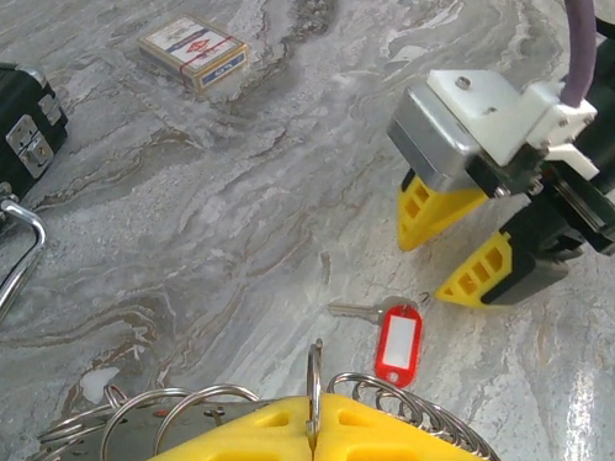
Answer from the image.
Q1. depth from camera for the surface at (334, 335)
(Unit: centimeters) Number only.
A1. 27.8

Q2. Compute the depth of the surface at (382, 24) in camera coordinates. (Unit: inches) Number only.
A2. 18.4

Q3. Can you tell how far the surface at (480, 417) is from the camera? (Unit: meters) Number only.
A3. 0.246

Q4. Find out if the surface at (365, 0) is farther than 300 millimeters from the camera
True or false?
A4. true

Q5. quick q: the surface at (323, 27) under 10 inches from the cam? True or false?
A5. false

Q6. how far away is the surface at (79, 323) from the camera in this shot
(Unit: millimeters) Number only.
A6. 290

